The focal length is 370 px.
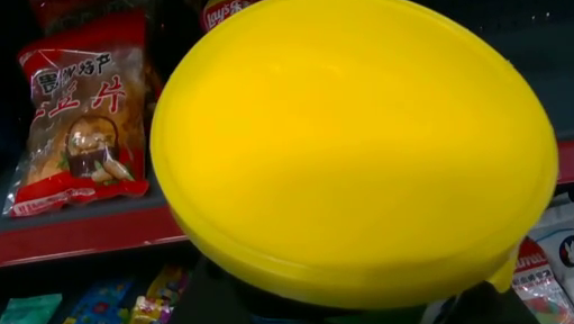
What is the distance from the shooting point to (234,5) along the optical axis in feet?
1.646

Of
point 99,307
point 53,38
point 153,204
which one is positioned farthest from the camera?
point 99,307

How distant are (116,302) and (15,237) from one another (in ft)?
1.555

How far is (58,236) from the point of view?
0.425 metres

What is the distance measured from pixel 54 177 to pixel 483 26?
2.106 ft

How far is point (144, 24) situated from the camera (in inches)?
20.79

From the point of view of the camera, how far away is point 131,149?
1.487ft

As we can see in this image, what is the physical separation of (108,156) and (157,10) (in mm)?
256

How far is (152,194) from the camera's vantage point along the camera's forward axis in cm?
41.3

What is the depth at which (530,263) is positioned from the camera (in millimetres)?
618

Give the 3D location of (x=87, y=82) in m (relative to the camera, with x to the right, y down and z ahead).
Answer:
(-0.255, -0.100, 0.488)

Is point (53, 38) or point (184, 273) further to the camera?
point (184, 273)

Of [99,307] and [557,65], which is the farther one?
[99,307]

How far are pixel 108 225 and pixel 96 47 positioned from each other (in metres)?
0.241

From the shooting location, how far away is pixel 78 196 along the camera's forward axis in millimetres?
437

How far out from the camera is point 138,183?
42.3 cm

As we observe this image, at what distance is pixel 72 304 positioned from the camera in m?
0.875

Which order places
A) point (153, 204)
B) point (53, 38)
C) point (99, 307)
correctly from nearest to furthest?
point (153, 204), point (53, 38), point (99, 307)

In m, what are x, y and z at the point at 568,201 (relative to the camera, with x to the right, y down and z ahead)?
(0.556, 0.078, 0.686)

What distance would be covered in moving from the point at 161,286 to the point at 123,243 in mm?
469

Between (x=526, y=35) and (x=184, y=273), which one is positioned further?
(x=184, y=273)

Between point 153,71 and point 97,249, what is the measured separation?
0.274 metres

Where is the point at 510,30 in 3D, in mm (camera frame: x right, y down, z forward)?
(354, -207, 571)
